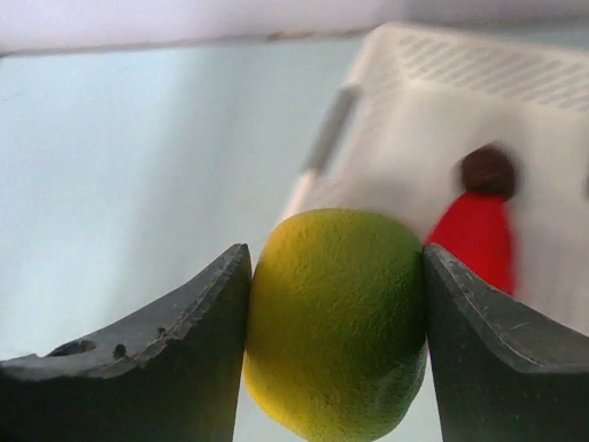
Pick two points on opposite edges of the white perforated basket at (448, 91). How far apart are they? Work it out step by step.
Actual size ≈ 17.3 cm
Opposite edges: (519, 277), (577, 51)
Size in pixels = sqrt((577 - 519)^2 + (277 - 51)^2) = 233 px
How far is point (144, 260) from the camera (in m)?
0.525
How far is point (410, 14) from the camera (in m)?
0.510
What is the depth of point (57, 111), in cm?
66.7
